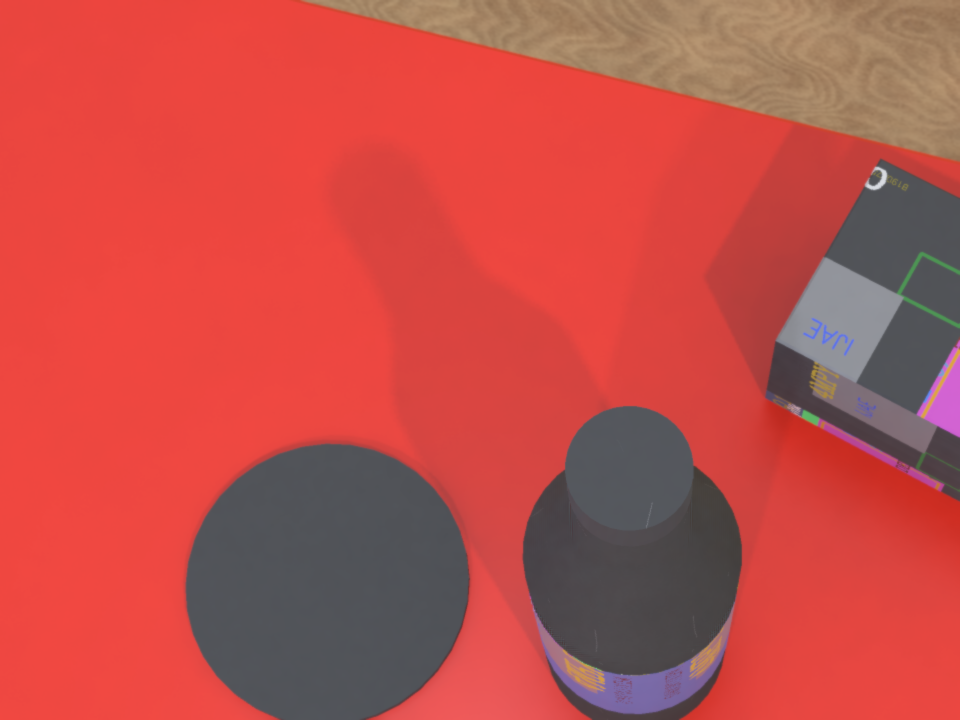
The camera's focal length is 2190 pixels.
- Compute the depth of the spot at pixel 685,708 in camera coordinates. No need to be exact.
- Looks like 705 millimeters.
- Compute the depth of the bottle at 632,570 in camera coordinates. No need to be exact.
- Looks like 547 millimeters.
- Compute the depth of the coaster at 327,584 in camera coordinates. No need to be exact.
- Looks like 740 millimeters.
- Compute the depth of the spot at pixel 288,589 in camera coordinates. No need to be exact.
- Looks like 741 millimeters.
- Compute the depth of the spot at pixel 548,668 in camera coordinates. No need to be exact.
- Looks like 731 millimeters.
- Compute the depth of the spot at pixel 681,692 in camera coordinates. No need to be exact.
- Looks like 665 millimeters.
